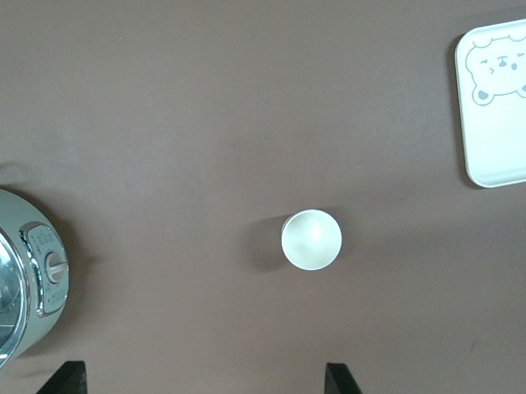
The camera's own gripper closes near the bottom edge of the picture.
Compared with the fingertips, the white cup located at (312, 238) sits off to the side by 11.5 cm to the right.
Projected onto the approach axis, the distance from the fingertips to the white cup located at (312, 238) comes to 36.3 cm.
